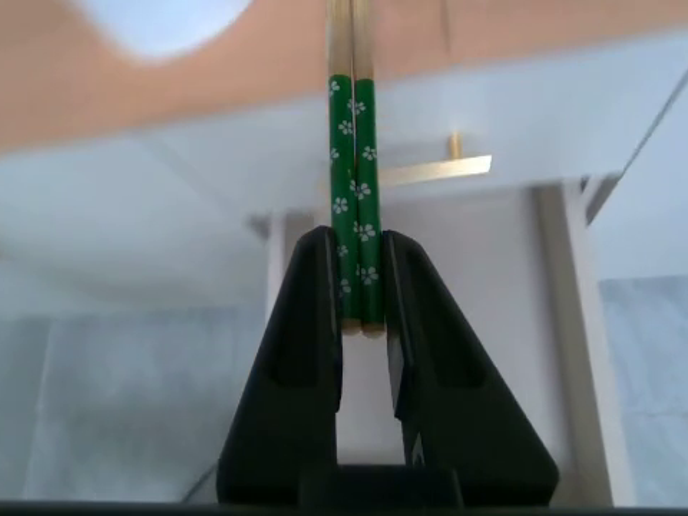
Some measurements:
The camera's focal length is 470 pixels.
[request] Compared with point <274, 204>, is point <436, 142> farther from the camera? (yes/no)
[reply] No
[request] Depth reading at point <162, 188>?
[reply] Somewhere near 18.2 inches.
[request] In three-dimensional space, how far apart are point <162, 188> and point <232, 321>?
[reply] Straight line: 28.4 inches.
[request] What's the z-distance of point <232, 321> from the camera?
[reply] Roughly 44.9 inches.
